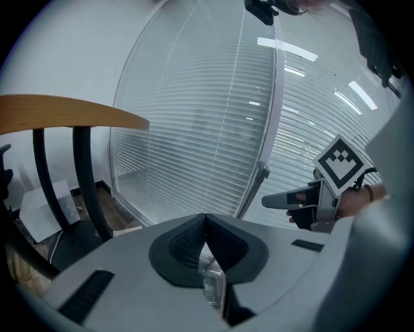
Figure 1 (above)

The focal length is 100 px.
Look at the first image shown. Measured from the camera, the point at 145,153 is 49.9 cm away.
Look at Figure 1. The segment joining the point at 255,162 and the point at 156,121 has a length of 48.0 cm.
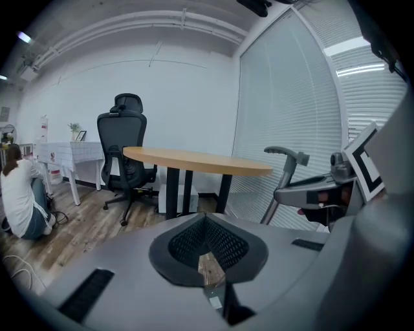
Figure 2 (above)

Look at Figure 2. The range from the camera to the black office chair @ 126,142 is 63.5 cm.
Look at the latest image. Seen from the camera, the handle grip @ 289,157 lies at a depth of 13.7 cm.
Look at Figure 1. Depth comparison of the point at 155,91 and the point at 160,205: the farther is the point at 160,205.
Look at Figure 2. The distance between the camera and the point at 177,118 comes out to 113.6 cm.
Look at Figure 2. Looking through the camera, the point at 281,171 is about 56.9 cm away.
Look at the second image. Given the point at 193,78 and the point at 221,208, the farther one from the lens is the point at 193,78.
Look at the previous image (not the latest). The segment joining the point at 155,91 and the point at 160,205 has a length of 64.9 cm.
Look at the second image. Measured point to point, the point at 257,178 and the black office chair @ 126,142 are 111.1 cm apart.
